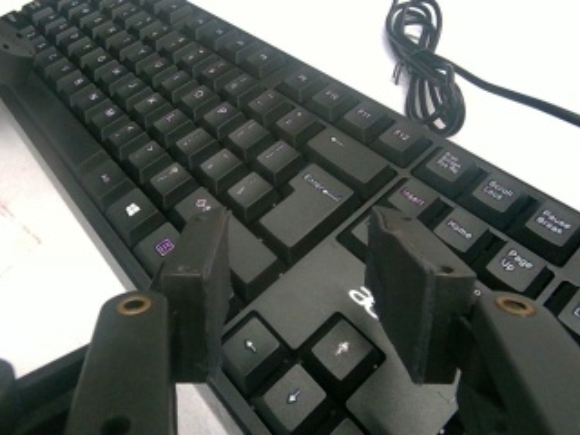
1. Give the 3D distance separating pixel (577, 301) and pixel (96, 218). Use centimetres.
16.6cm
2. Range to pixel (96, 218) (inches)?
6.1in
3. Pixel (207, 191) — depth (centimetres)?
15.9cm
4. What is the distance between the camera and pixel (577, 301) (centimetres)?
11.8cm
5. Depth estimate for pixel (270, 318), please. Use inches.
4.9in
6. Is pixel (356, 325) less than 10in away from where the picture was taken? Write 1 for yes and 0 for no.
1
